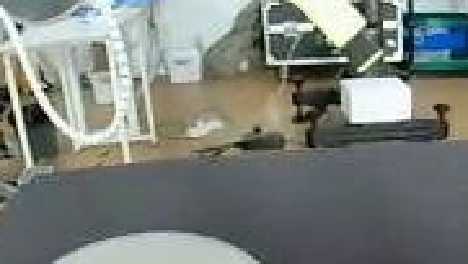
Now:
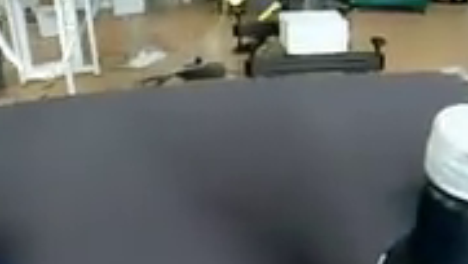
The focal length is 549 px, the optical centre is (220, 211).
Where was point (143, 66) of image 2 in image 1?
[201, 135]
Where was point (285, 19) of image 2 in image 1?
[347, 86]
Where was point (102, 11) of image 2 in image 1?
[158, 78]
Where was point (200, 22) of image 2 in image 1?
[258, 90]
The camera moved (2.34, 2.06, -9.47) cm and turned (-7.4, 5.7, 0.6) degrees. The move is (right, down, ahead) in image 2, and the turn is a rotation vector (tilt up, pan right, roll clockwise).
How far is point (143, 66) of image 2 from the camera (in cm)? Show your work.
In image 1: (201, 135)
Lens distortion: too large to triangulate
Depth by eye ≈ 301.0 cm
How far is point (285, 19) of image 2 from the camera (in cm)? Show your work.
In image 1: (347, 86)
Lens distortion: too large to triangulate
Depth by eye ≈ 252.5 cm
